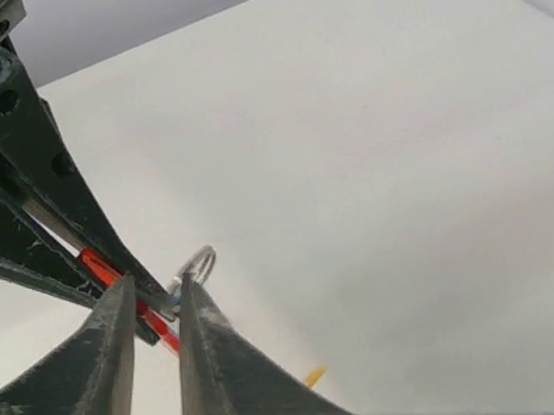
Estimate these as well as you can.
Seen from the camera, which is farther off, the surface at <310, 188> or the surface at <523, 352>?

The surface at <310, 188>

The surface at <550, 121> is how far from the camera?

0.642 metres

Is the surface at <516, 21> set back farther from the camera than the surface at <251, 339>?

Yes

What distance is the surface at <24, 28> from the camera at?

0.689 metres

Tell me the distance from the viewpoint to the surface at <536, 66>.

0.692 metres

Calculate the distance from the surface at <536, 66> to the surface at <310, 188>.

0.289 metres

